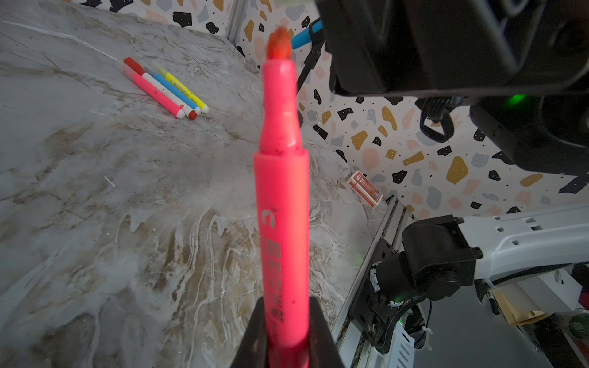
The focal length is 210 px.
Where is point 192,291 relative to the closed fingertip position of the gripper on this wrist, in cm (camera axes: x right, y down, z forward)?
(-10.6, 5.0, 12.6)

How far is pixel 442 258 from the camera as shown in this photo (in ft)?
0.848

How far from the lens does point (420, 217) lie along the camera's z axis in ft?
1.968

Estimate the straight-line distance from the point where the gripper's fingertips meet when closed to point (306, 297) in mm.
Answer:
38

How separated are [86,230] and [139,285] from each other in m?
0.075

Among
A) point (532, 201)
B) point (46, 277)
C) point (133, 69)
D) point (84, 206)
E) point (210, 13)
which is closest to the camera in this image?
point (46, 277)

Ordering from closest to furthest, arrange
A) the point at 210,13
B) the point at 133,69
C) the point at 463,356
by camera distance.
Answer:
1. the point at 133,69
2. the point at 463,356
3. the point at 210,13

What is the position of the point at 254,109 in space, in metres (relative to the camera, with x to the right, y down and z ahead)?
(-0.090, -0.184, 0.500)

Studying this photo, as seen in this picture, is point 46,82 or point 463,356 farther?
point 463,356

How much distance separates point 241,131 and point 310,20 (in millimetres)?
402

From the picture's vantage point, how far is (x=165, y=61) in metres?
0.435

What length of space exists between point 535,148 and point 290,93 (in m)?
0.178

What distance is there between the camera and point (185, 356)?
189 mm

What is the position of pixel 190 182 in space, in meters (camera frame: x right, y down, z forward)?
(-0.145, -0.012, 0.297)

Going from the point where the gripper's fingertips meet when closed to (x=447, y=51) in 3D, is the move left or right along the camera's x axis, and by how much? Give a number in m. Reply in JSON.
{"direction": "right", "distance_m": 0.040}

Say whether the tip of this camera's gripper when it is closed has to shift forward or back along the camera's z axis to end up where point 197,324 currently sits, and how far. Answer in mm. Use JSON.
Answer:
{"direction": "forward", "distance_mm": 113}

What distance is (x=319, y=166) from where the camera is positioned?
50.1cm

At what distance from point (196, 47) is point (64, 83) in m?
0.329

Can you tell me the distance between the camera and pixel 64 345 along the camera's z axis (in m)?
0.159

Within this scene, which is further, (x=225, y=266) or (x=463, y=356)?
(x=463, y=356)

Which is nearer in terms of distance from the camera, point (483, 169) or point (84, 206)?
point (84, 206)

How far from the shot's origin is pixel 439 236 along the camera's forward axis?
27.7 centimetres

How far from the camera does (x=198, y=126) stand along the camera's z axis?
0.370 metres

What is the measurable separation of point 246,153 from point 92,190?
222 millimetres

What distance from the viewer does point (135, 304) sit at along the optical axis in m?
0.193

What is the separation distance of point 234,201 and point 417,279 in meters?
0.278

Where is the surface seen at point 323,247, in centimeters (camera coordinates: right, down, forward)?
(5.5, 9.1, 35.4)
